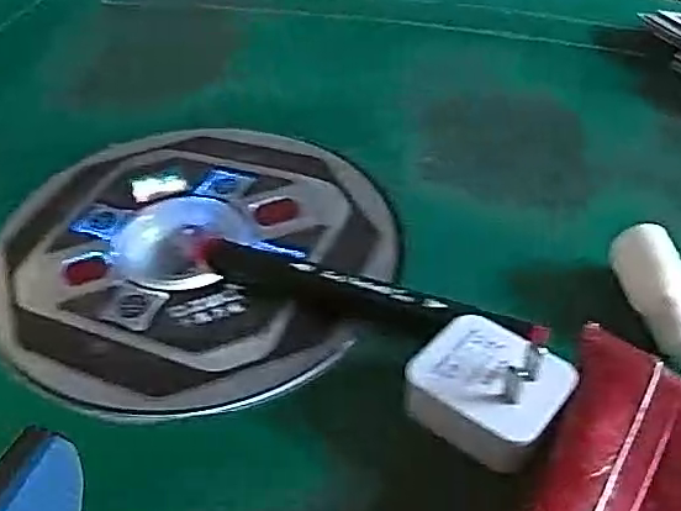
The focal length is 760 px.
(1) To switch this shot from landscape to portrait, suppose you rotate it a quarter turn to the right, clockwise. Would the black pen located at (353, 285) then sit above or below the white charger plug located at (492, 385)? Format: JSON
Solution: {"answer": "above"}
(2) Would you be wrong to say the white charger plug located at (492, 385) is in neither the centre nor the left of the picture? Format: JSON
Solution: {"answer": "no"}
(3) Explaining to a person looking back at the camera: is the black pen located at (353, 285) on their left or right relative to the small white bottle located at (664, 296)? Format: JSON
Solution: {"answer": "right"}
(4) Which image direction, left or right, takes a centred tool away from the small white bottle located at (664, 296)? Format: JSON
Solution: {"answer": "left"}
